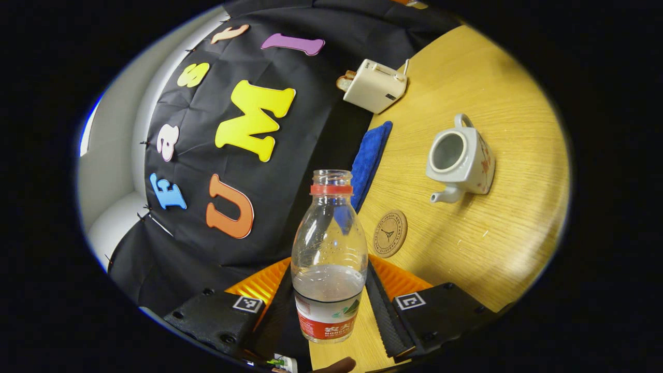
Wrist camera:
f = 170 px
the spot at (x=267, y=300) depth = 6.4cm.
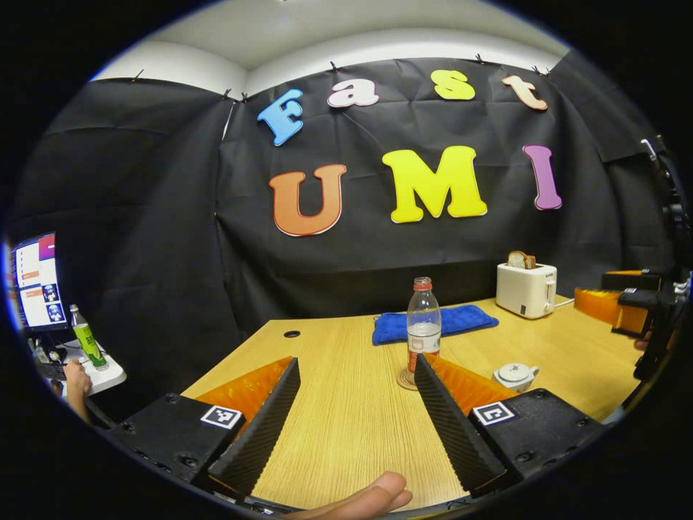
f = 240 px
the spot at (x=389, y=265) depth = 74.4cm.
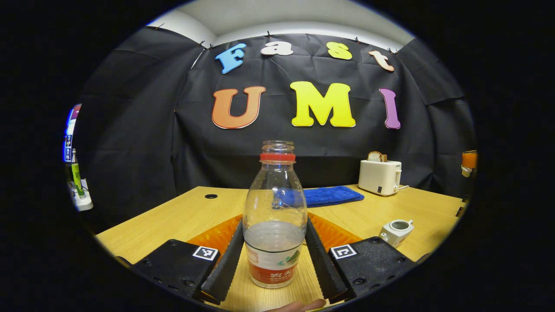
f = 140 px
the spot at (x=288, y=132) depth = 64.4cm.
